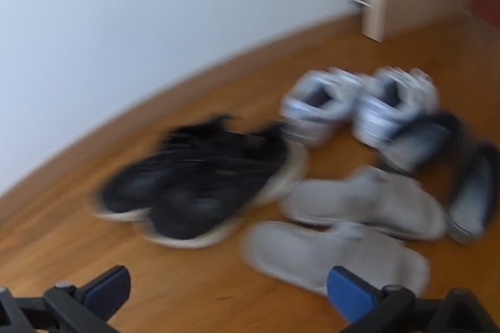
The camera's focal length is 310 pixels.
Query: At a 4 cm opening, is the black sneaker at column 196, row 213 narrow enough for the gripper fingers?
(A) Yes
(B) No
Result: B
Query: in this photo, which way does the skirting board at column 102, row 138 have to slide to end up at the matching grey slide at column 389, row 202: right or left?
(A) left
(B) right
Result: B
Query: If the skirting board at column 102, row 138 is your reference, is the matching grey slide at column 389, row 202 up or down in this image?
(A) up
(B) down
Result: B
Query: Across the image, toward the black sneaker at column 196, row 213, which way does the matching grey slide at column 389, row 202 need to go? Left or right?
(A) left
(B) right
Result: A
Query: Against the skirting board at column 102, row 138, is the black sneaker at column 196, row 213 down or up in the picture?
(A) down
(B) up
Result: A
Query: The matching grey slide at column 389, row 202 is the target. Does the skirting board at column 102, row 138 need to go farther from the camera or closer to it to reach it? Choose one.
(A) closer
(B) farther
Result: A
